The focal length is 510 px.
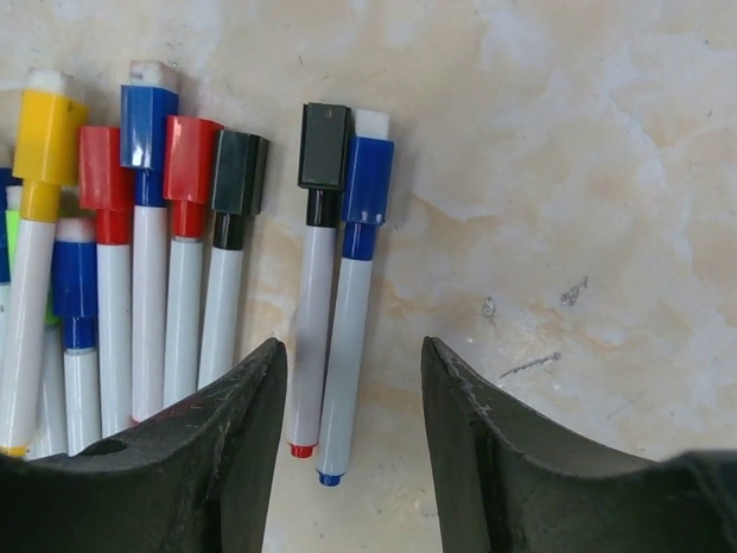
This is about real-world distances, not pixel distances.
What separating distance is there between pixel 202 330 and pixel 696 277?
149mm

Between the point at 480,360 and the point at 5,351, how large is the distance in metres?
0.141

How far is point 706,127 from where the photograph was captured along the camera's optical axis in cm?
14.3

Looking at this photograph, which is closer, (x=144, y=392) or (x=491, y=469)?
(x=491, y=469)

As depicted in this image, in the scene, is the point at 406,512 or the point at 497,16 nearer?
the point at 497,16

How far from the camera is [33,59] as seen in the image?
6.04 inches

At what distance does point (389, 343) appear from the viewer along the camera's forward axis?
0.158m

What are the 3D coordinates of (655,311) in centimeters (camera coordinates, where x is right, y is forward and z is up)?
(8.5, 15.1, -1.0)

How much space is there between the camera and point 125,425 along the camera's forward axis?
6.35 inches

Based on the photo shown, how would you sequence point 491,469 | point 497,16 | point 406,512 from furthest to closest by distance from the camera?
point 406,512
point 497,16
point 491,469

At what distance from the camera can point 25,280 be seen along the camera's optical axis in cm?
14.4

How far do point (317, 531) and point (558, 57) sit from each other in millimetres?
164

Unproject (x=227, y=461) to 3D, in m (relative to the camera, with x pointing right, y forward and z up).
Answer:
(-0.023, 0.084, -0.030)

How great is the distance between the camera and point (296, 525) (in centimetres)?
16.9

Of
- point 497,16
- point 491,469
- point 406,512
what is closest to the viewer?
point 491,469

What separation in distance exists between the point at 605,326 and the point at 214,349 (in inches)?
4.64

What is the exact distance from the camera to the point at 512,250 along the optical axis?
152 millimetres

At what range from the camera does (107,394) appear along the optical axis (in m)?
0.158

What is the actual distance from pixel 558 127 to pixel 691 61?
1.56 inches

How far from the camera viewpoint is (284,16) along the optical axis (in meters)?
0.147

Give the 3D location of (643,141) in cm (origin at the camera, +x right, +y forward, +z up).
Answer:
(7.8, 14.5, 3.8)

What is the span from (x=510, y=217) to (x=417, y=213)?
27 millimetres

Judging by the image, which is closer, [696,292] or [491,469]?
[491,469]
